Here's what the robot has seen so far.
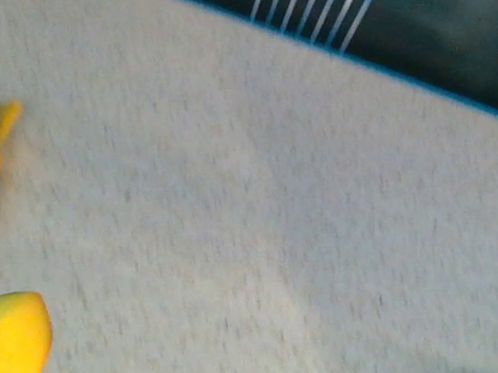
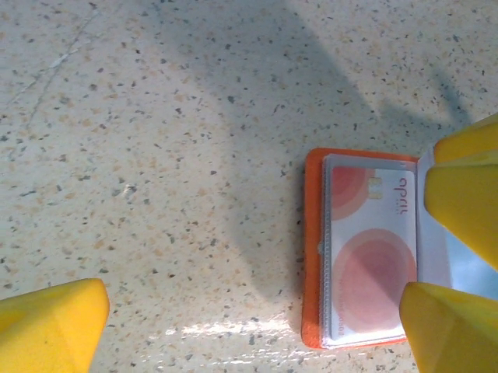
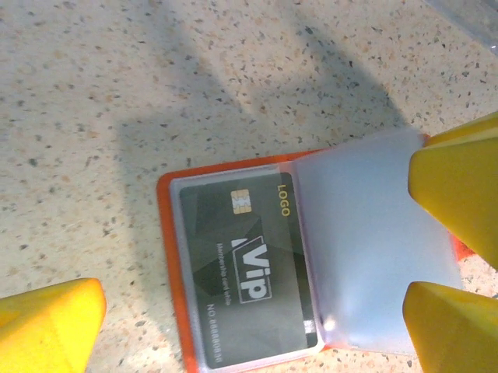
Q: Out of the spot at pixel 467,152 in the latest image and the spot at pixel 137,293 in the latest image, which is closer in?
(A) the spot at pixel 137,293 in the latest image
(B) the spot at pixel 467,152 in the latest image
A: B
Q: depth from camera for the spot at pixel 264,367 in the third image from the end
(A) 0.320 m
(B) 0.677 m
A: A
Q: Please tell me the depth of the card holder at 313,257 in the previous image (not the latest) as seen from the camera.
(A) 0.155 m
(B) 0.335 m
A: A
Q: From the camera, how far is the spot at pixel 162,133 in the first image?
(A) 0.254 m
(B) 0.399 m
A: B
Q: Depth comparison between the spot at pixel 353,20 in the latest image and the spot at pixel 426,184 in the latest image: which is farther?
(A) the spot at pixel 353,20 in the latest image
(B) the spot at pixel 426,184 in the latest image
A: A
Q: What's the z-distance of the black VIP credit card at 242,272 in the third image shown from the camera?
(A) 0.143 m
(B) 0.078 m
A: A
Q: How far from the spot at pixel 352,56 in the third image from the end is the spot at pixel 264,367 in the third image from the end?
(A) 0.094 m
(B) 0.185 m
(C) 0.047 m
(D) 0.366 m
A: D
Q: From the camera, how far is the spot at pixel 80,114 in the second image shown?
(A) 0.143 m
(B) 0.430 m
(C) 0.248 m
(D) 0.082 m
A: A
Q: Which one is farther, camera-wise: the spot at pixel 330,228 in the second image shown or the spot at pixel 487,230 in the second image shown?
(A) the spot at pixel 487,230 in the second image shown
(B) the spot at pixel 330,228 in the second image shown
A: B
